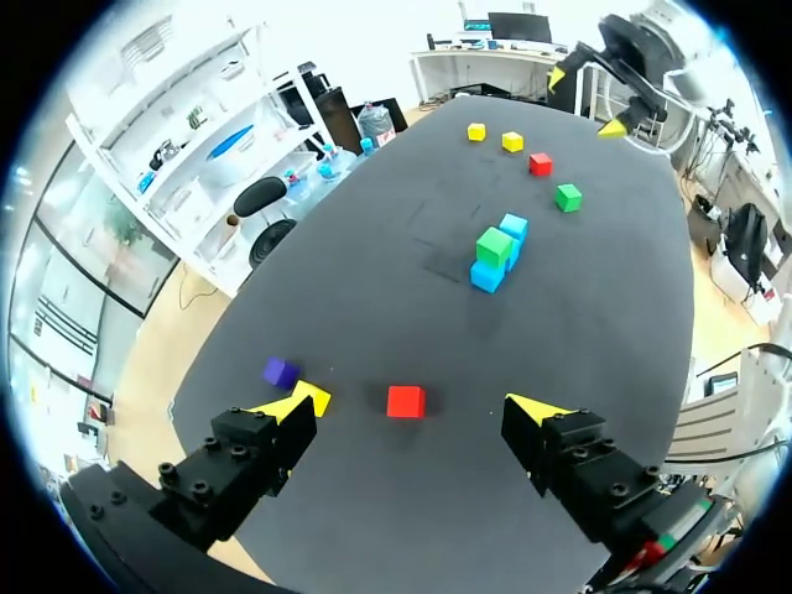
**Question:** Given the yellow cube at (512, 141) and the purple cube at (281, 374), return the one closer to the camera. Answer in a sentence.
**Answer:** Out of the yellow cube at (512, 141) and the purple cube at (281, 374), closest to the camera is the purple cube.

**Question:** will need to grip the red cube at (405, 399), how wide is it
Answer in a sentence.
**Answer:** The width of the red cube at (405, 399) is 35 mm.

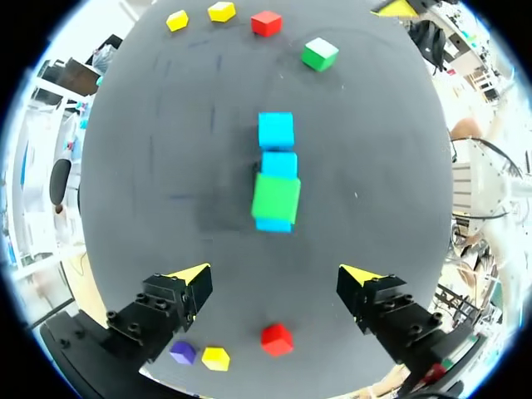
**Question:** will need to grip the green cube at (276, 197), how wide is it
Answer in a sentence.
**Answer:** The width of the green cube at (276, 197) is 31 mm.

